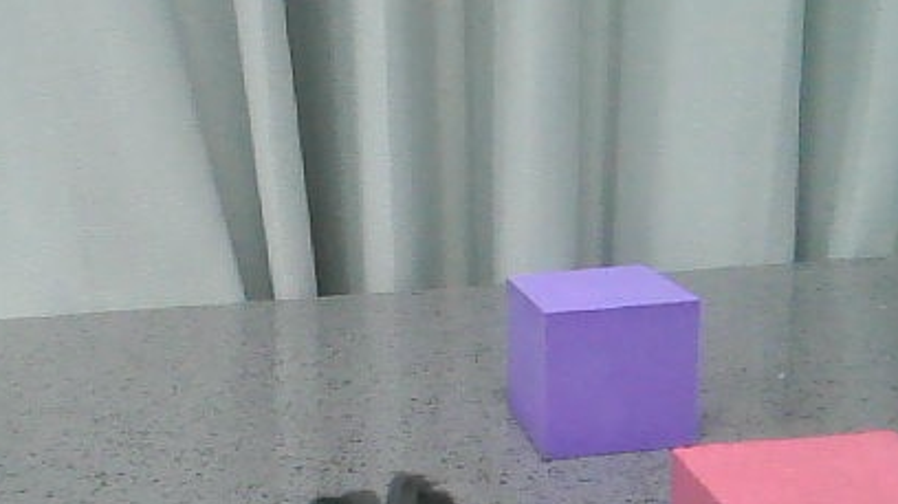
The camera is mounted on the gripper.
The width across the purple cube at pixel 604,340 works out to 7.8 cm.
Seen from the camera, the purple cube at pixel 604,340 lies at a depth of 40.6 cm.
